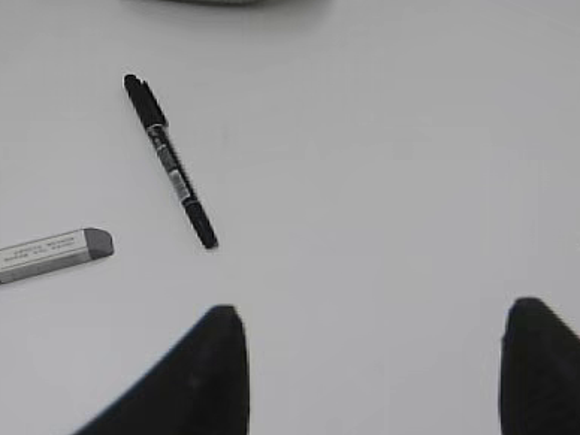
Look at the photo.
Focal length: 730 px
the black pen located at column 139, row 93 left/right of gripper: left
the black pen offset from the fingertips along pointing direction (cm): 34.2
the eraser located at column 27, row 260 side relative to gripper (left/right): left
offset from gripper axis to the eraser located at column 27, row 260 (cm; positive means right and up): [-17.4, -10.8]
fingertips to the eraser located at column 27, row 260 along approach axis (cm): 23.3
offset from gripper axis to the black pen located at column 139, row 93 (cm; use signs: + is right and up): [-14.0, -5.2]
